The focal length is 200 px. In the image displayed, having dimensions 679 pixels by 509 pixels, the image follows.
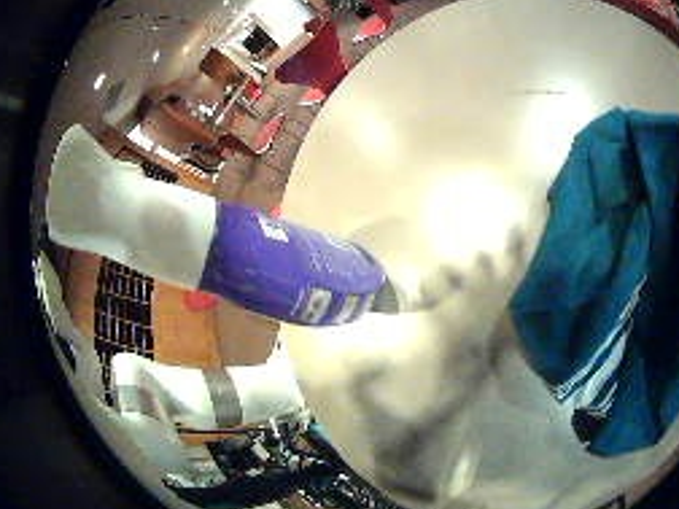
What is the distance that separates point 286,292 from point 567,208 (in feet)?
0.598

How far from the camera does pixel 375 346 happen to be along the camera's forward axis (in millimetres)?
190

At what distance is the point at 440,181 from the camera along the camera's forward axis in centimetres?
16.9

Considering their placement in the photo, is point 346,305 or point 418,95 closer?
point 346,305

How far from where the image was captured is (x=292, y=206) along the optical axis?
1.113 ft

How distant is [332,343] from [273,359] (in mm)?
219

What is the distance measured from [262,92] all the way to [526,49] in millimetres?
4793

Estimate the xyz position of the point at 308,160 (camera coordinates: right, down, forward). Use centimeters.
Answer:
(-6.1, -16.2, 34.1)

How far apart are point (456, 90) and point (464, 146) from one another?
0.324 feet

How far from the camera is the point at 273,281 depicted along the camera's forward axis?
10.8 centimetres

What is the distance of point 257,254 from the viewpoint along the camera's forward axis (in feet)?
0.350

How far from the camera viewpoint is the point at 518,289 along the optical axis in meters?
0.102

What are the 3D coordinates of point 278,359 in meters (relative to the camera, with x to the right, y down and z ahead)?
(-0.122, 0.197, 0.375)

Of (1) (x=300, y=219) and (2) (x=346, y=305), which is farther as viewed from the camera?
(1) (x=300, y=219)

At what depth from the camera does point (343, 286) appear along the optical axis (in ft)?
0.427

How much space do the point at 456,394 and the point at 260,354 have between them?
2.161m

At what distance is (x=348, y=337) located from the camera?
0.213 m

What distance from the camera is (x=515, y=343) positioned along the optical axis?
10.7cm

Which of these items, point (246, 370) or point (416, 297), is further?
point (246, 370)

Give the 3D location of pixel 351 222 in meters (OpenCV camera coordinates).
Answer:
(0.013, -0.038, 0.238)

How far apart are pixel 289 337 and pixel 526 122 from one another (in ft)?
1.257

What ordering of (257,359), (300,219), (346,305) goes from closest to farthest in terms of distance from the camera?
1. (346,305)
2. (300,219)
3. (257,359)

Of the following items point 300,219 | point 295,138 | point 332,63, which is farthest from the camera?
point 295,138
